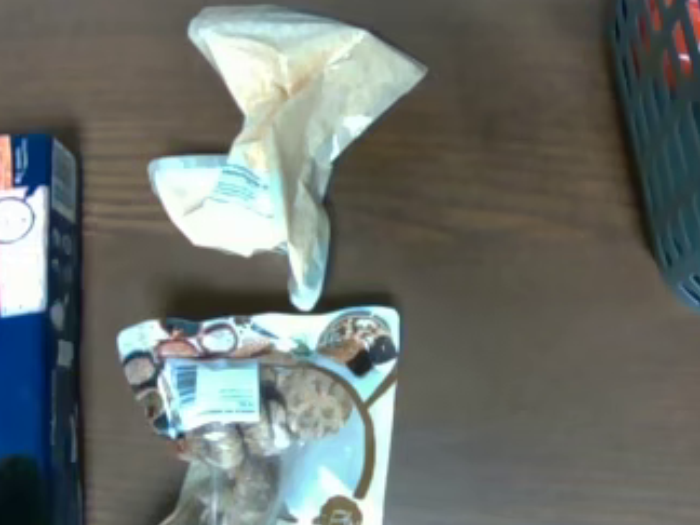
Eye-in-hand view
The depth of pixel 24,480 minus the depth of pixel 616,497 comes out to -30.3 centimeters.
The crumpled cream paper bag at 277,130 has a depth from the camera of 39.9 centimeters.
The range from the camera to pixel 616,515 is 38.7 centimeters.
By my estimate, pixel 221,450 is 35.9 centimeters from the camera.
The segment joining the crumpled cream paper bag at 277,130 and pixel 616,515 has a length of 28.8 centimeters.
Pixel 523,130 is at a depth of 44.2 centimeters.
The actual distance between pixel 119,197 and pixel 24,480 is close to 38.6 centimeters.
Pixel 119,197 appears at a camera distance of 45.1 centimeters.
